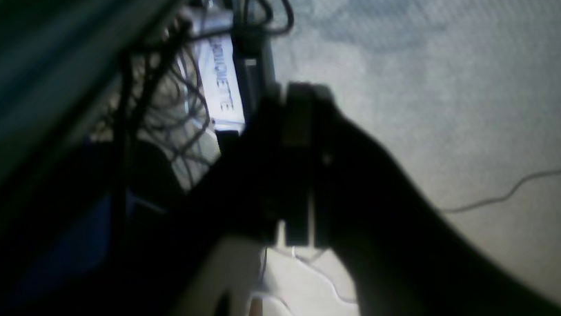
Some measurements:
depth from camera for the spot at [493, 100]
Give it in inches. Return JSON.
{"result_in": 20}
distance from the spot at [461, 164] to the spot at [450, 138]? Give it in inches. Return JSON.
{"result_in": 2}
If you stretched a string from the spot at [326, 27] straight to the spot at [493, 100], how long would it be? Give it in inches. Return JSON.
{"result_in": 10}
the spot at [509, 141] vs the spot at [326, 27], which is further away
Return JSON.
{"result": "spot at [509, 141]"}
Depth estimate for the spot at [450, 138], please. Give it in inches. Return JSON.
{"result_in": 22}
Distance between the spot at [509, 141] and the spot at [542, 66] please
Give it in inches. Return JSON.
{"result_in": 5}
